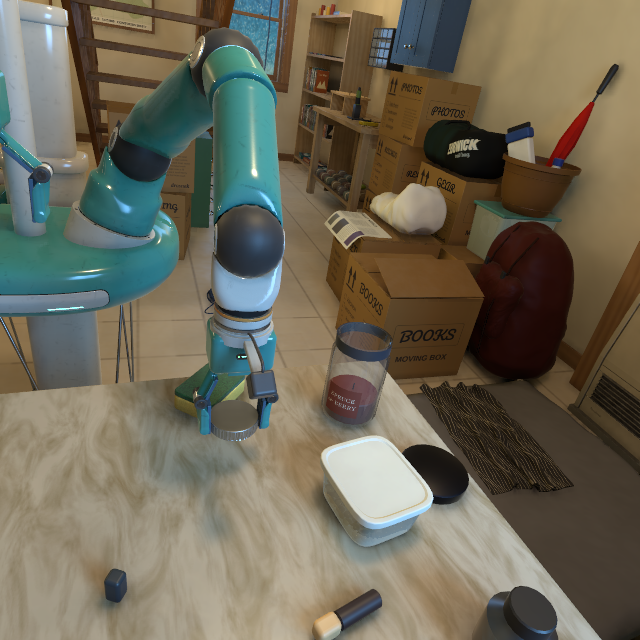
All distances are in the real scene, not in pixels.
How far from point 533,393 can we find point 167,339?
5.319 feet

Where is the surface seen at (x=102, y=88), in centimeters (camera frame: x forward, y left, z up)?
(507.3, 230.0, 244.8)

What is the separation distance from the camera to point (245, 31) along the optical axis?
607.8cm

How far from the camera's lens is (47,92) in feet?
3.10

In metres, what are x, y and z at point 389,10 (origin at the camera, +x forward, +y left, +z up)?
(4.265, -0.618, 2.752)

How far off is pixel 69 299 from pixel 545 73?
2.80 meters

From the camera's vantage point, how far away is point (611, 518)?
1.50 metres

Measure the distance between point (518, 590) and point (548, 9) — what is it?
310.4 centimetres

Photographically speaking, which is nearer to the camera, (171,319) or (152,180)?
(152,180)

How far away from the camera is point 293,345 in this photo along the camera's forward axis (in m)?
2.28

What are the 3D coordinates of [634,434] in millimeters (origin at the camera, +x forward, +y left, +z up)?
(1882, -1234, -449)

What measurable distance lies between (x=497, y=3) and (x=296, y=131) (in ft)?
10.71

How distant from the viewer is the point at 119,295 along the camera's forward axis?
2.884ft

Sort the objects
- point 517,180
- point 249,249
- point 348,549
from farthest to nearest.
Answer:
point 517,180 → point 348,549 → point 249,249

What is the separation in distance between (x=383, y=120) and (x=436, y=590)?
10.803ft

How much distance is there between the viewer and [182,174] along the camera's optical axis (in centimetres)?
273.4

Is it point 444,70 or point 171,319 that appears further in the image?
point 444,70

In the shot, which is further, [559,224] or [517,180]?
[559,224]

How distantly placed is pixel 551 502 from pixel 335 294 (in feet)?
5.35

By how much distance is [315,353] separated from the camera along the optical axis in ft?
7.38

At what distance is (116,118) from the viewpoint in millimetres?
2475

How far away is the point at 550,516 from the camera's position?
146.8 centimetres

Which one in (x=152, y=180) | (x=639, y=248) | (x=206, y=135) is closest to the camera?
(x=152, y=180)
